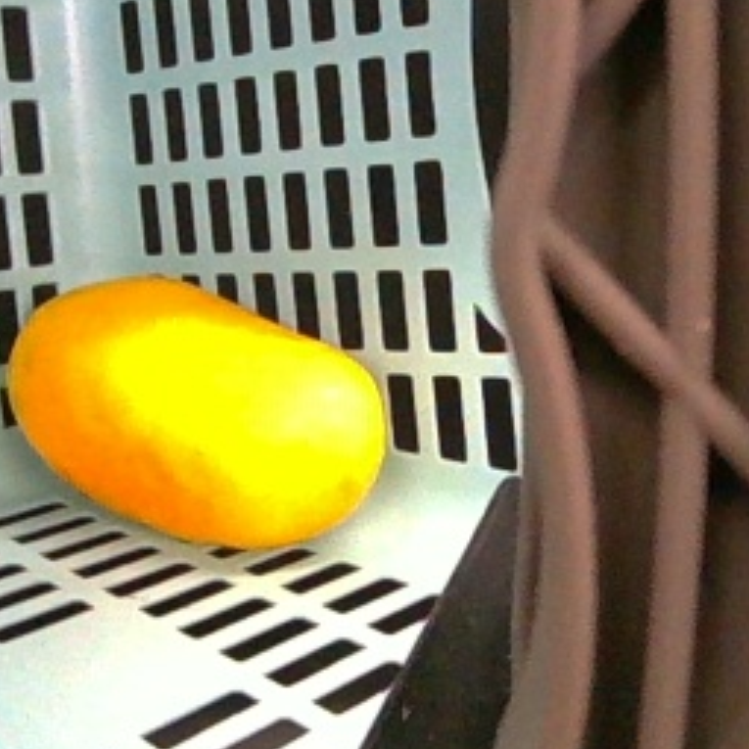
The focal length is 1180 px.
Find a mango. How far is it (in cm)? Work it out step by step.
Position in the image: (201, 415)
Edges: (19, 340), (369, 493)
Size in the image = √((369 - 19)² + (493 - 340)²) = 382 px
True size ≈ 10.0 cm
Depth = focal length × true size / size in the image = 1180 × 10.0 / 382 = 30.9 cm
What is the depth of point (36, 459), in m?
0.33
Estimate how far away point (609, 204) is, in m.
0.07
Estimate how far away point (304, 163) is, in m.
0.31
